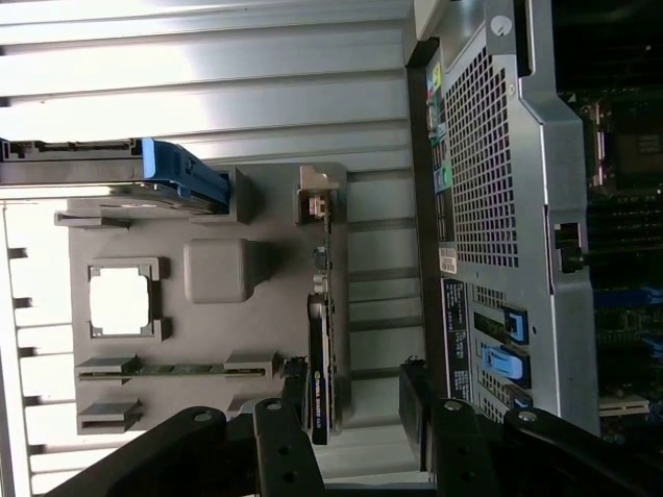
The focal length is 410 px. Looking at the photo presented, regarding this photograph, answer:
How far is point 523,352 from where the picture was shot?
0.187 metres

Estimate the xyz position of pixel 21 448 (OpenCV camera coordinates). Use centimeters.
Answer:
(-25.4, 16.4, 33.0)

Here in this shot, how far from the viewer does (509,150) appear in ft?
0.615

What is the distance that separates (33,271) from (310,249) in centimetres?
22.3

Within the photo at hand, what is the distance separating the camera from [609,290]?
0.311 meters

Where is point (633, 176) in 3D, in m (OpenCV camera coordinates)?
(0.230, -0.055, 0.310)

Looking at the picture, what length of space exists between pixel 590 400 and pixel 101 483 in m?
0.171

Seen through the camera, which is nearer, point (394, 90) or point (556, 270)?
point (556, 270)

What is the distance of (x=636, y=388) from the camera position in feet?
1.022

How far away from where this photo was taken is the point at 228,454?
9.4 centimetres

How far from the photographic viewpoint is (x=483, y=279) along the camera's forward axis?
0.232m

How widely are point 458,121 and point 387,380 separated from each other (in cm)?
20.4

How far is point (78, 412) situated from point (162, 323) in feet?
0.334

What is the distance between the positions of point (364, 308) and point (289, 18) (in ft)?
0.784

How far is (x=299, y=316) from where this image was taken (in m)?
0.324

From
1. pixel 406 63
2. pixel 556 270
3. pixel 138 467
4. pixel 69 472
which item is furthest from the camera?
pixel 69 472

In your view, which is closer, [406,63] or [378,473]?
[406,63]

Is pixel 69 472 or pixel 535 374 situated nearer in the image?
pixel 535 374

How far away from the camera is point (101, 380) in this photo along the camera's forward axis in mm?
295

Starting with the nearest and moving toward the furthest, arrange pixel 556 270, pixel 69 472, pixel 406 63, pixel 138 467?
pixel 138 467, pixel 556 270, pixel 406 63, pixel 69 472

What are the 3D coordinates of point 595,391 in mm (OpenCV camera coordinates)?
(106, 57, 161)

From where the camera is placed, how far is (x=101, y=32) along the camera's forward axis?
326 millimetres

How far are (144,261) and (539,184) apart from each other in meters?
0.270
